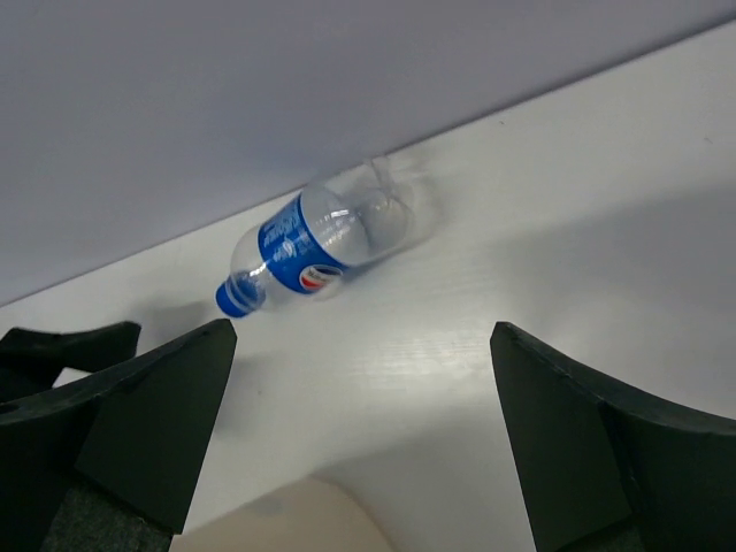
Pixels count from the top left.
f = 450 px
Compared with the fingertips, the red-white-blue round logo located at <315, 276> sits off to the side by 0.03 m to the left.
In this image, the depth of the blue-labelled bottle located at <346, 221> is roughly 0.26 m.
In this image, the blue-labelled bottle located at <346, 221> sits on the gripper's left.
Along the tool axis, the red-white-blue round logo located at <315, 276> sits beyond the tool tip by 0.09 m.
